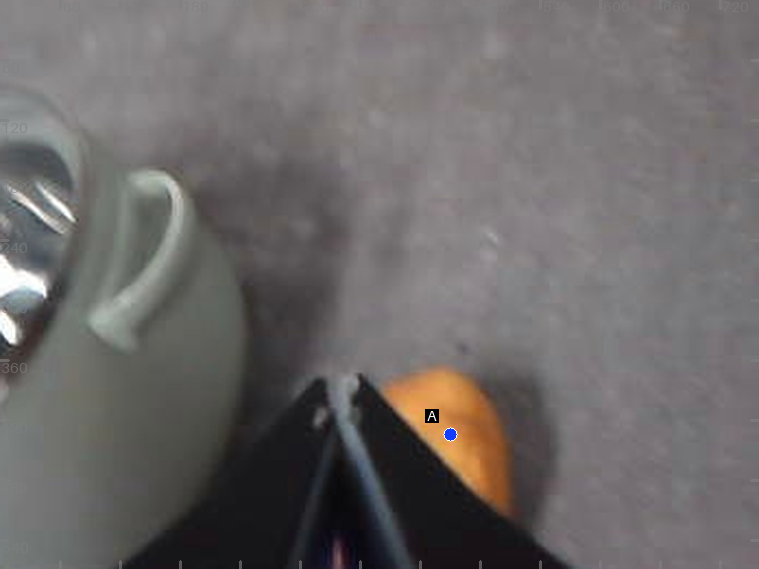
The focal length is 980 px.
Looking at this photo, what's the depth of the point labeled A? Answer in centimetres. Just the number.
34.2

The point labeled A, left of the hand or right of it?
right

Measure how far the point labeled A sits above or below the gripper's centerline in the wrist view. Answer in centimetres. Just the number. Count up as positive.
-12.3

